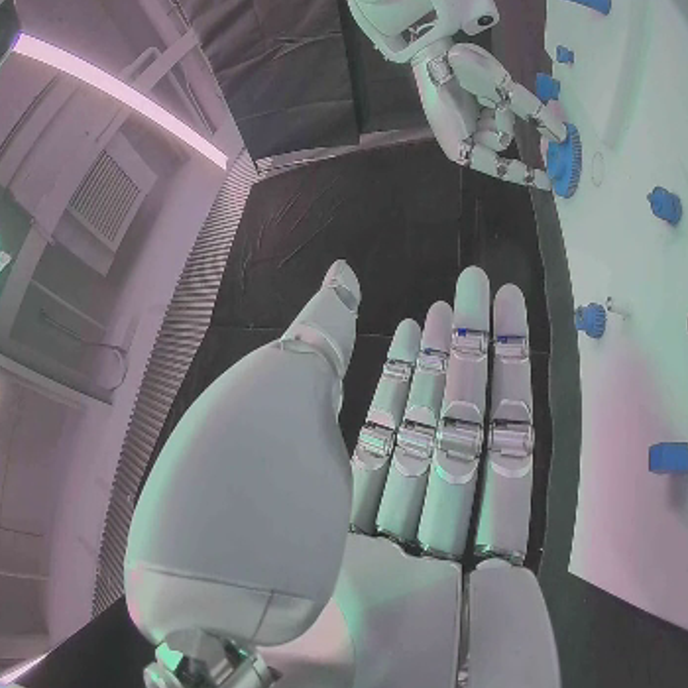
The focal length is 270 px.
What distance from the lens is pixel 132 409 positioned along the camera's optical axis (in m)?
1.35

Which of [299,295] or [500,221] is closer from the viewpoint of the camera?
[500,221]

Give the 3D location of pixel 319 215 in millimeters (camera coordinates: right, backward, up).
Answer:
(-98, -1089, 436)

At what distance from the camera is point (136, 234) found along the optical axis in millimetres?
1625

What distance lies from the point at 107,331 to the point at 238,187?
1227 mm

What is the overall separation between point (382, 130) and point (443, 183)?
1.522 feet

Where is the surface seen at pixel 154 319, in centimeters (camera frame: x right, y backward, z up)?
(-129.5, -155.7, 16.5)

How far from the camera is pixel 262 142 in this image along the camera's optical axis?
4.013 feet

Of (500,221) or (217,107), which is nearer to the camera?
(500,221)

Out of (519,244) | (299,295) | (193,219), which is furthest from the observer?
(193,219)

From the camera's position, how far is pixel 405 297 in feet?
2.62

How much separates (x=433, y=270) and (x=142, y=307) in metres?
1.84

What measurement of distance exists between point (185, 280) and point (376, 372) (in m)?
1.40

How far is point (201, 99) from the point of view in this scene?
6.412 ft

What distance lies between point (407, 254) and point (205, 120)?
2421mm

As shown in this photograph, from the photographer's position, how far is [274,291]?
105.0 cm

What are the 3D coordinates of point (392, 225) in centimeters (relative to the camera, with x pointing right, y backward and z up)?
(17.1, -91.3, 33.6)

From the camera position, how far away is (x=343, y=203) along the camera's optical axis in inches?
41.59

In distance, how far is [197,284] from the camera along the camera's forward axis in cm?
142.8

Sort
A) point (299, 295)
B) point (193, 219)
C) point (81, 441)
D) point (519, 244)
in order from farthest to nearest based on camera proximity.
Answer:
point (193, 219), point (81, 441), point (299, 295), point (519, 244)

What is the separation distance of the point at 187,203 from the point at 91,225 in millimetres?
767

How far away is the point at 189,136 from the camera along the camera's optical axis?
138.7 centimetres

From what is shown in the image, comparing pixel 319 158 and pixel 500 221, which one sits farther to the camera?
pixel 319 158
